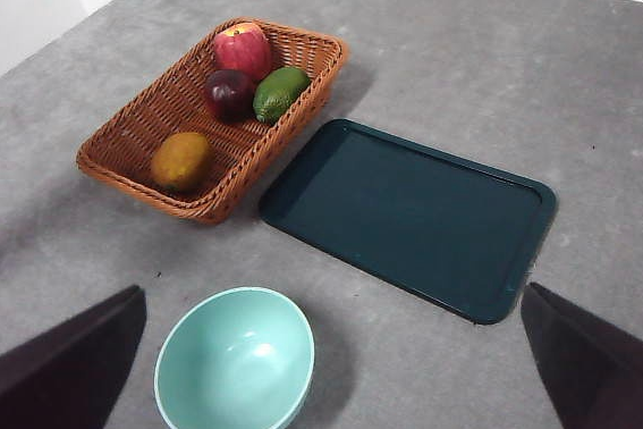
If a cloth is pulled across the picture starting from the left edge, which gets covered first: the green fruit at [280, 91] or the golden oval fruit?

the golden oval fruit

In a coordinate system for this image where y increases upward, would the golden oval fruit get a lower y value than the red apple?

yes

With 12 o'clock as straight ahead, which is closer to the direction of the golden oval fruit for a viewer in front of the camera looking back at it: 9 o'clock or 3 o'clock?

3 o'clock

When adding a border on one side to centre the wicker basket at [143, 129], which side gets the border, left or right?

left

